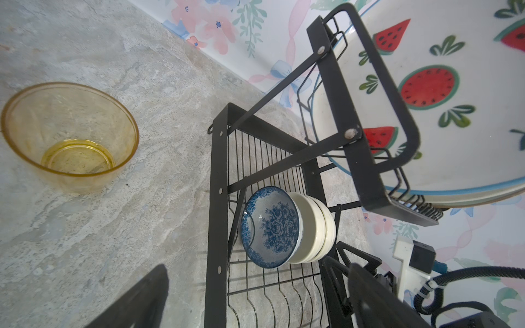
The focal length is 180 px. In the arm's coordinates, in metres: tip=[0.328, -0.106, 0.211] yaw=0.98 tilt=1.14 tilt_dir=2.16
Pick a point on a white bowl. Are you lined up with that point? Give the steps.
White bowl: at (314, 226)
Spot straight below the gripper: (151, 280)
Error right in the image: about 0.193 m
Error up in the image: about 0.071 m
Image right, in the arm's axes = (cos(yaw), sin(yaw)) = (cos(0.98), sin(0.98)) = (0.557, 0.830)
Image up, in the arm's axes = (-sin(yaw), cos(yaw)) = (-0.830, 0.557)
Move = error right * image right + error up * image up = 0.193 * (0.557, 0.830) + 0.071 * (-0.830, 0.557) = (0.049, 0.200) m
Target = tip + move = (0.328, -0.106) + (0.049, 0.200) = (0.377, 0.094) m
Distance to move = sqrt(0.049^2 + 0.200^2) = 0.206 m
Lined up (within 0.02 m)? 0.206 >= 0.02, so no
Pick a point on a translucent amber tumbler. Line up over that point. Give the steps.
Translucent amber tumbler: at (66, 139)
Spot straight below the gripper: (151, 280)
Error right in the image: about -0.130 m
Error up in the image: about 0.136 m
Image right, in the arm's axes = (cos(yaw), sin(yaw)) = (cos(0.98), sin(0.98)) = (0.557, 0.830)
Image up, in the arm's axes = (-sin(yaw), cos(yaw)) = (-0.830, 0.557)
Move = error right * image right + error up * image up = -0.130 * (0.557, 0.830) + 0.136 * (-0.830, 0.557) = (-0.185, -0.032) m
Target = tip + move = (0.328, -0.106) + (-0.185, -0.032) = (0.143, -0.138) m
Distance to move = sqrt((-0.185)^2 + (-0.032)^2) = 0.188 m
Lined up to begin with (within 0.02 m)? 0.188 >= 0.02, so no
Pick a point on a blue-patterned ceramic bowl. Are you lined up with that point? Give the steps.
Blue-patterned ceramic bowl: at (272, 222)
Spot straight below the gripper: (151, 280)
Error right in the image: about 0.168 m
Error up in the image: about 0.086 m
Image right, in the arm's axes = (cos(yaw), sin(yaw)) = (cos(0.98), sin(0.98)) = (0.557, 0.830)
Image up, in the arm's axes = (-sin(yaw), cos(yaw)) = (-0.830, 0.557)
Move = error right * image right + error up * image up = 0.168 * (0.557, 0.830) + 0.086 * (-0.830, 0.557) = (0.022, 0.187) m
Target = tip + move = (0.328, -0.106) + (0.022, 0.187) = (0.350, 0.081) m
Distance to move = sqrt(0.022^2 + 0.187^2) = 0.188 m
Lined up (within 0.02 m)? 0.188 >= 0.02, so no
